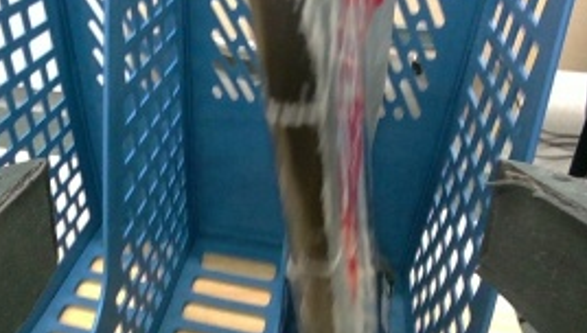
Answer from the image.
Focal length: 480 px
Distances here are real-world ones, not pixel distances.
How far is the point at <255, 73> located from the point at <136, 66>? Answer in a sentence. A string stretched from the point at <255, 73> to the point at <136, 66> would measure 0.096 m.
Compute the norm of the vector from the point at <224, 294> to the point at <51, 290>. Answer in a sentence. The distance separating the point at <224, 294> and the point at <51, 290> is roughly 0.123 m.
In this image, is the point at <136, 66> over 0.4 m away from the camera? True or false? False
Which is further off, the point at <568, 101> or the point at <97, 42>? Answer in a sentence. As for the point at <568, 101> and the point at <97, 42>, the farther away is the point at <568, 101>.
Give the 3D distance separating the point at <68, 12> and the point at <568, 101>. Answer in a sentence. The direct distance between the point at <68, 12> and the point at <568, 101> works out to 1.855 m.
